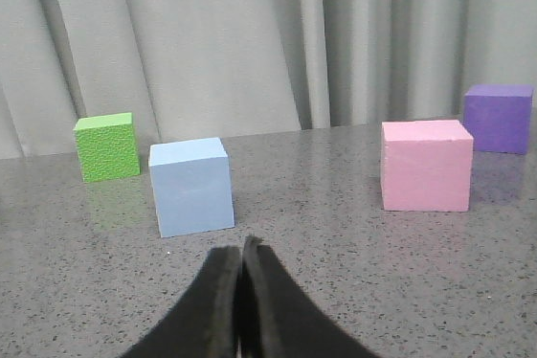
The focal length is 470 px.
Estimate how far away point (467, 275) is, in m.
0.288
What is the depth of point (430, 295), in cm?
27.1
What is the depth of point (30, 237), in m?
0.395
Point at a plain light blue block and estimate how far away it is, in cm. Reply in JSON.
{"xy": [190, 187], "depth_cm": 36.1}
